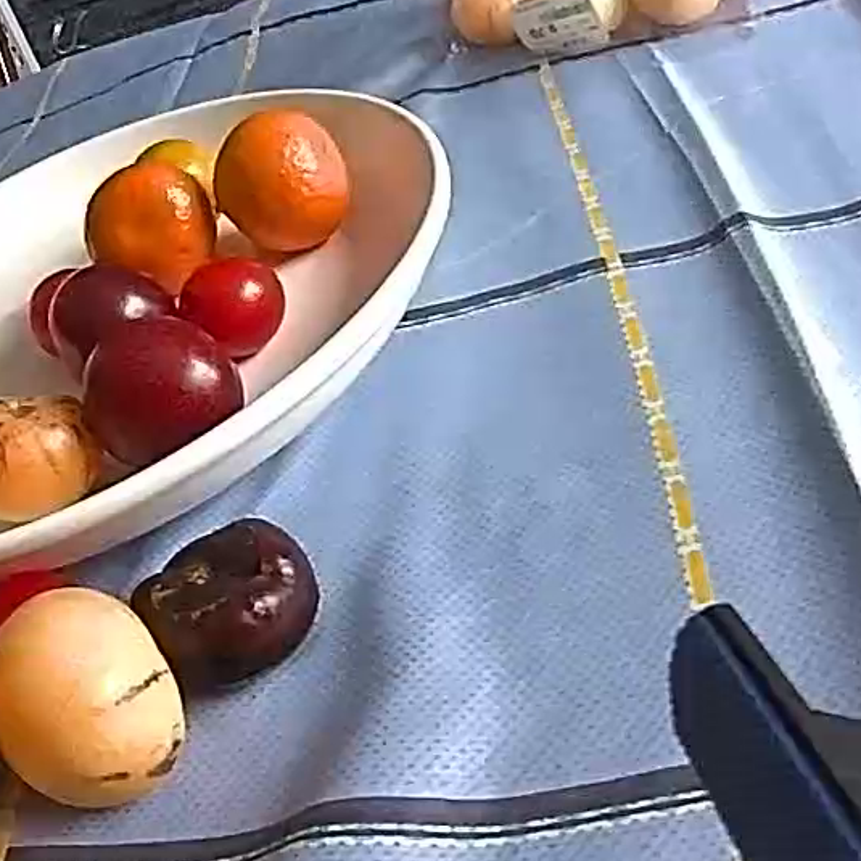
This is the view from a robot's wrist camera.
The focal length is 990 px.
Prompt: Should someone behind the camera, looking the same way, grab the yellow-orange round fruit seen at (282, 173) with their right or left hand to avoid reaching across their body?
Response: Left

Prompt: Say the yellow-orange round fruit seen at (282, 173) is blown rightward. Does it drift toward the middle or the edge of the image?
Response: The middle

